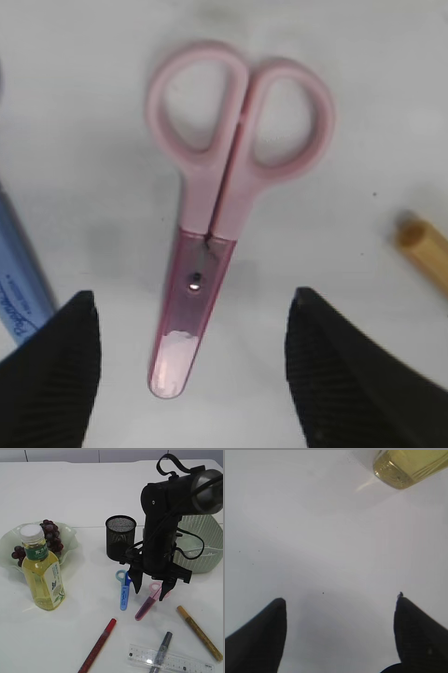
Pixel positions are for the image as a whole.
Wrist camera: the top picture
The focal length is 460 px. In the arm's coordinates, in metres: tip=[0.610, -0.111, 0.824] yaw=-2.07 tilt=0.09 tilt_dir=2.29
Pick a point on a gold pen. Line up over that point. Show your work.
Gold pen: pixel (445, 270)
Spot straight below the gripper: (191, 251)
Gap right in the image ≈ 0.077 m
Gap up in the image ≈ -0.003 m
Image right, in the arm's axes = (cos(yaw), sin(yaw)) = (cos(-2.07), sin(-2.07)) = (-0.479, -0.878)
Image up, in the arm's axes = (-sin(yaw), cos(yaw)) = (0.878, -0.479)
Move = gap right * image right + gap up * image up = 0.077 * (-0.479, -0.878) + (-0.003) * (0.878, -0.479) = (-0.040, -0.066) m
Target = tip + move = (0.610, -0.111) + (-0.040, -0.066) = (0.570, -0.177) m
Distance to move = sqrt((-0.040)^2 + (-0.066)^2) = 0.077 m
Lined up to begin with (within 0.02 m)? 0.077 >= 0.02, so no
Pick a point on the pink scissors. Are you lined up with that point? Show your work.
Pink scissors: pixel (217, 186)
Spot straight below the gripper: (191, 251)
Gap right in the image ≈ 0.008 m
Gap up in the image ≈ 0.021 m
Image right, in the arm's axes = (cos(yaw), sin(yaw)) = (cos(-2.07), sin(-2.07)) = (-0.479, -0.878)
Image up, in the arm's axes = (-sin(yaw), cos(yaw)) = (0.878, -0.479)
Move = gap right * image right + gap up * image up = 0.008 * (-0.479, -0.878) + 0.021 * (0.878, -0.479) = (0.015, -0.017) m
Target = tip + move = (0.610, -0.111) + (0.015, -0.017) = (0.625, -0.128) m
Distance to move = sqrt(0.015^2 + (-0.017)^2) = 0.023 m
Lined up (within 0.02 m)? 0.023 >= 0.02, so no
